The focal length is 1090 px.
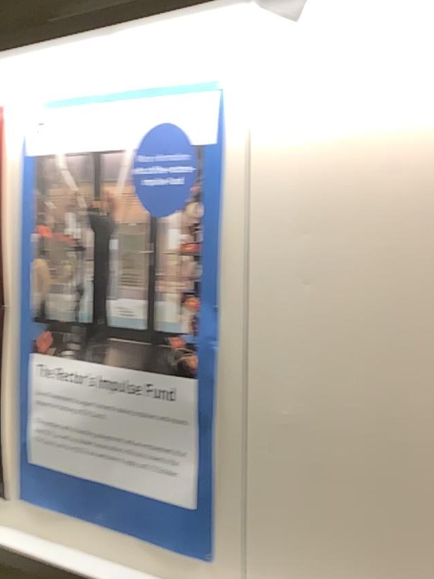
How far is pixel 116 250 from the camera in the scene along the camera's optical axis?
285cm

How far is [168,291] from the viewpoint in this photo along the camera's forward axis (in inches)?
107

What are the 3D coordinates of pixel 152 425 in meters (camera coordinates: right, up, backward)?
(-0.16, -0.35, -2.77)

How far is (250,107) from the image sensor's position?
252 cm

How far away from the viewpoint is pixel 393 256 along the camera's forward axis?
7.39ft

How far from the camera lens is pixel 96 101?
290cm

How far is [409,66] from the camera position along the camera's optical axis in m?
2.22

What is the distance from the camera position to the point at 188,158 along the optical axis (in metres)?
2.66

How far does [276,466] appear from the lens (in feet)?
8.18

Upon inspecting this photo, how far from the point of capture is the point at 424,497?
7.23ft

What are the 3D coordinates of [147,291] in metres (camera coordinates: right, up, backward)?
(-0.18, -0.01, -2.77)
